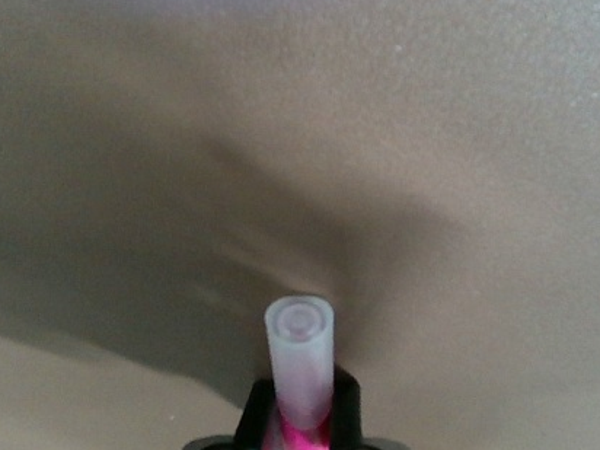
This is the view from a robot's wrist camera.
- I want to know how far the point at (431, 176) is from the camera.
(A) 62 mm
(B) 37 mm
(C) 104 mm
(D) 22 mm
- C
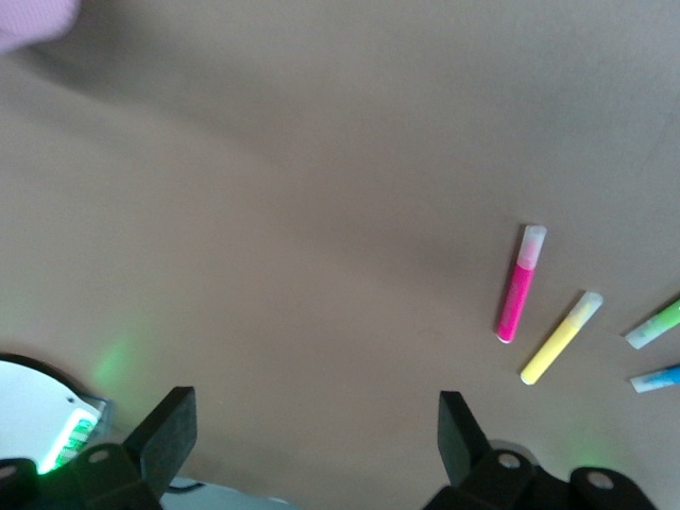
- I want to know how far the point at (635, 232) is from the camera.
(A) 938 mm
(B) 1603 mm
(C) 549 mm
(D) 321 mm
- D
